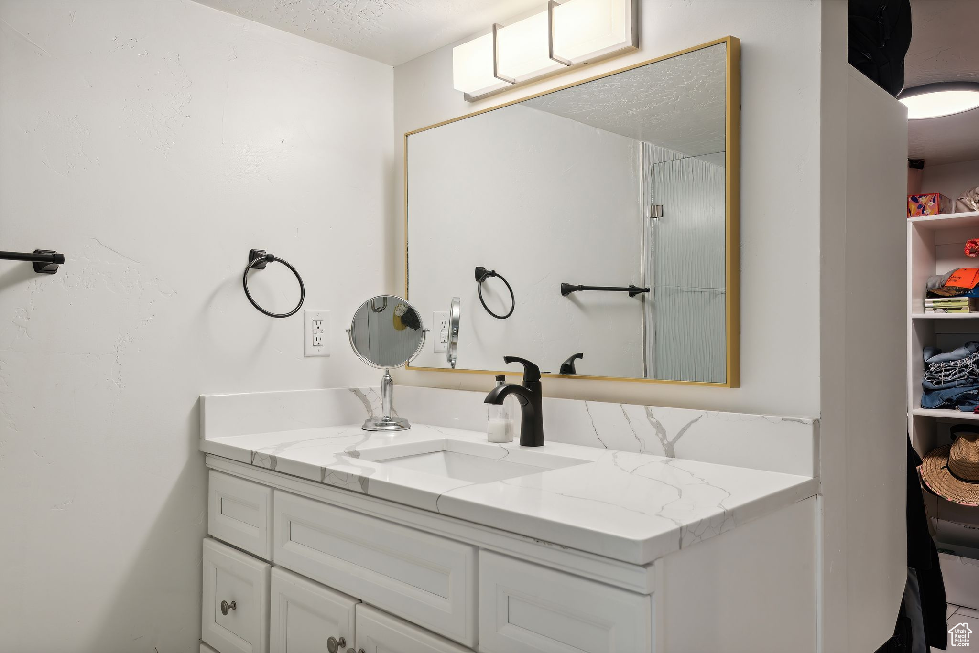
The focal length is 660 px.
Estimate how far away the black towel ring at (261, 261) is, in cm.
182.7
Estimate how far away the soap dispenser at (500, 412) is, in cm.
165.6
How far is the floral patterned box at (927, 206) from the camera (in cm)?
348.8
